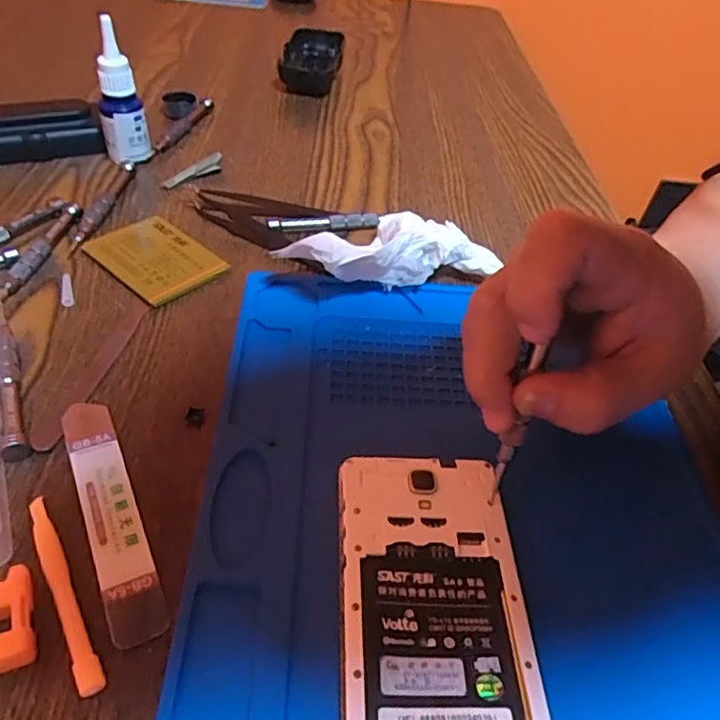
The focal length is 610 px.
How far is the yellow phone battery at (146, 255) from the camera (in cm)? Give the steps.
Edge pixels: (82, 246), (228, 267)
Real size across the line of sight ≈ 9.0 cm
Size in the image = √((228 - 82)² + (267 - 246)²) = 148 px
Distance = focal length × real size / size in the image = 610 × 9.0 / 148 = 37.1 cm
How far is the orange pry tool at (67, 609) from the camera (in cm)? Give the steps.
Edge pixels: (31, 501), (95, 694)
Real size across the line of sight ≈ 7.6 cm
Size in the image = √((95 - 31)² + (694 - 501)²) = 203 px
Distance = focal length × real size / size in the image = 610 × 7.6 / 203 = 22.8 cm
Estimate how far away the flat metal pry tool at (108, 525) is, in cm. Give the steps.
Edge pixels: (82, 403), (143, 644)
Real size across the line of sight ≈ 10.3 cm
Size in the image = √((143 - 82)² + (644 - 403)²) = 249 px
Distance = focal length × real size / size in the image = 610 × 10.3 / 249 = 25.2 cm
